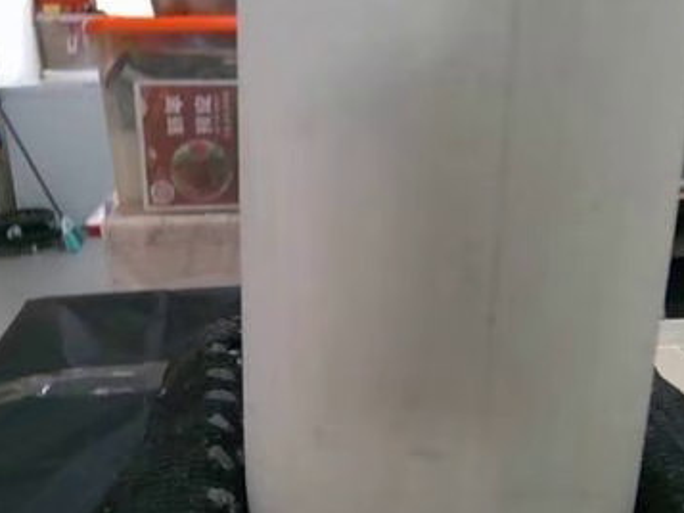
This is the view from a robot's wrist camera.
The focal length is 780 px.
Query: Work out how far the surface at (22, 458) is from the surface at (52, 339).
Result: 0.224 m
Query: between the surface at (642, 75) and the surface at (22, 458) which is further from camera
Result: the surface at (22, 458)
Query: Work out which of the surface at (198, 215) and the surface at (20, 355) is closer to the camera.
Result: the surface at (20, 355)
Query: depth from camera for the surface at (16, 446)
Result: 0.510 m
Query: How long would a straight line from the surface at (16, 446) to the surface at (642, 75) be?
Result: 0.531 m
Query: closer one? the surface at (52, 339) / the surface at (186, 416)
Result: the surface at (186, 416)
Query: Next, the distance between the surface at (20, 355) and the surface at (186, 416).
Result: 0.663 m
